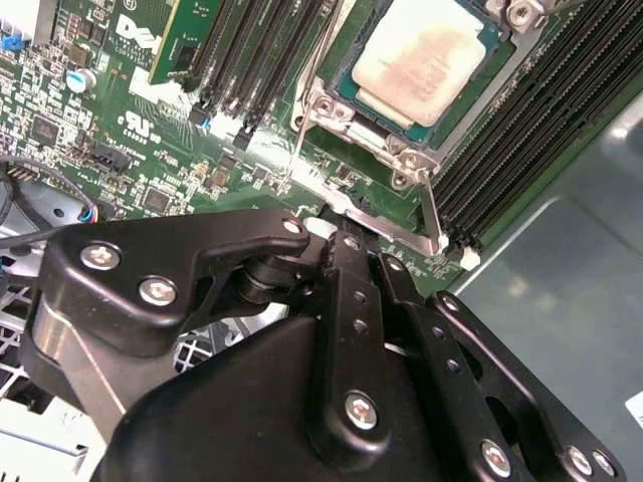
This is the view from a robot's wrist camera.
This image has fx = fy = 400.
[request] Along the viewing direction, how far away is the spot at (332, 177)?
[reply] 19.5 cm
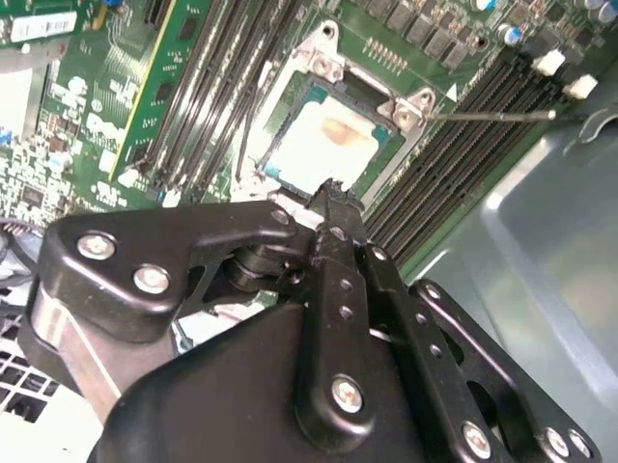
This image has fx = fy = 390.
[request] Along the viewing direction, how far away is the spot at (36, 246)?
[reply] 25.7 cm
